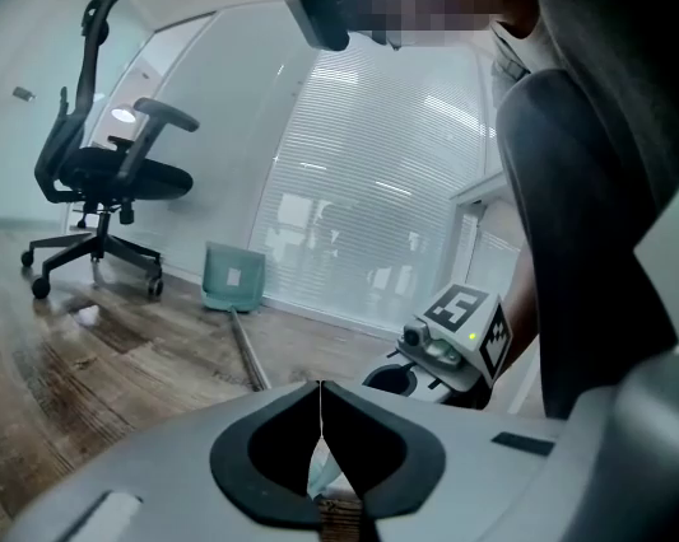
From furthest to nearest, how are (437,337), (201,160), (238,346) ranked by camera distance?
(201,160) → (238,346) → (437,337)

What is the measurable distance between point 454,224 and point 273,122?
1018mm

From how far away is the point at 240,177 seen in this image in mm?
832

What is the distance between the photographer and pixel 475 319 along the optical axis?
0.470 ft

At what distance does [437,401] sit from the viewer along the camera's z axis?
5.01 inches

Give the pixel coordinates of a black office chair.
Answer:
(111, 174)

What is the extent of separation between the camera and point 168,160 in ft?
2.591

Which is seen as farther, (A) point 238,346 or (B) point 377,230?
(B) point 377,230

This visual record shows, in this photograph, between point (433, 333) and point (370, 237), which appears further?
point (370, 237)

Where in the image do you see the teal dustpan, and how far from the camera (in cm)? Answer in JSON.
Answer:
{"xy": [235, 279], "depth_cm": 67.7}

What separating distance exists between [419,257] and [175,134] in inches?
60.92

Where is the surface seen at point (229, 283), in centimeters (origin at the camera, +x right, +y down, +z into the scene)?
(-41.7, 4.1, 66.2)

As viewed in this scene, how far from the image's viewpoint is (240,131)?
0.822 meters

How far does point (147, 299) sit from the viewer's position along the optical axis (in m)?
0.449

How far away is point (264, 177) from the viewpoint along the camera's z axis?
841 millimetres

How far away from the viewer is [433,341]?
0.566ft

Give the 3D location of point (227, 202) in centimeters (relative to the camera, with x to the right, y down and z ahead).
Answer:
(-53.9, -34.7, 83.1)

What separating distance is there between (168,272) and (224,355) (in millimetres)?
800

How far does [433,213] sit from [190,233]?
1229 mm
